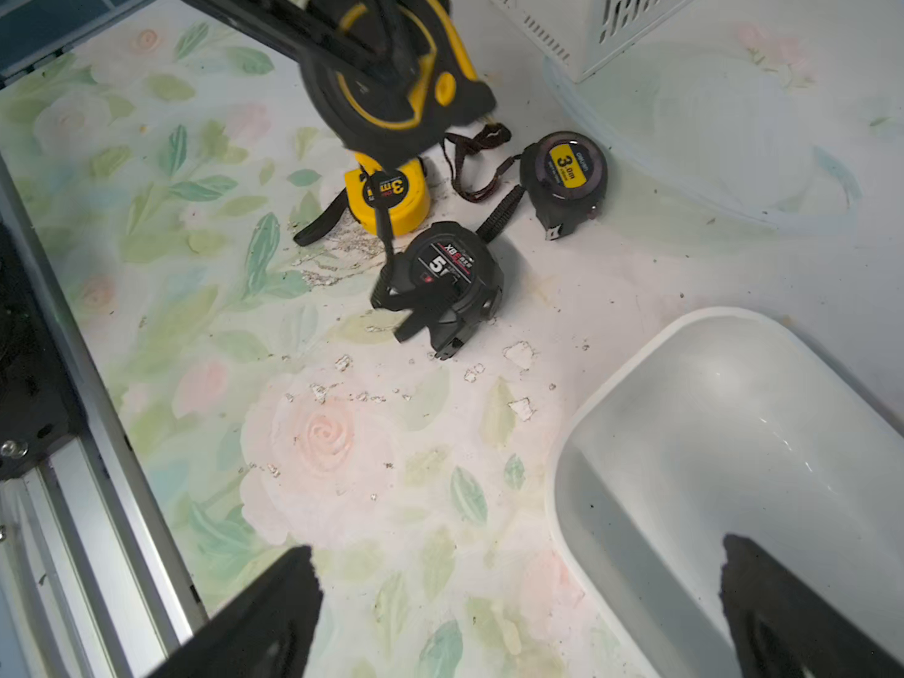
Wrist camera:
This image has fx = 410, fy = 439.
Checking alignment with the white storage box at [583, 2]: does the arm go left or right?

For the white storage box at [583, 2], it's right.

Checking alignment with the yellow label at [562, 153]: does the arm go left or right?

For the yellow label at [562, 153], it's right.

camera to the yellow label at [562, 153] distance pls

That's 29.6 centimeters.

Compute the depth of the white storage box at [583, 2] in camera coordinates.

The camera is 29.9 centimeters from the white storage box at [583, 2].

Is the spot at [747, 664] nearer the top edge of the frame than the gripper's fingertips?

No.

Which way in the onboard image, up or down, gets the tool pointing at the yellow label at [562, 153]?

Move up in the image.

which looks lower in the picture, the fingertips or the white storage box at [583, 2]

The fingertips are lower in the picture.

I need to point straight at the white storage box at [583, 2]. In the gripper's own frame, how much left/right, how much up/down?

Aligning the claw with the white storage box at [583, 2] in the gripper's frame takes 5.4 centimeters right and 14.5 centimeters up.

